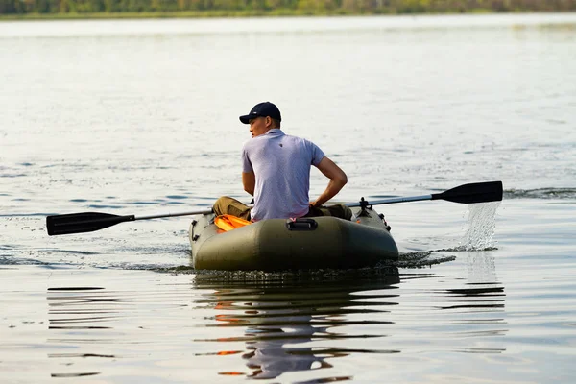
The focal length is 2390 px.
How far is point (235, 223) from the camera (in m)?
19.984
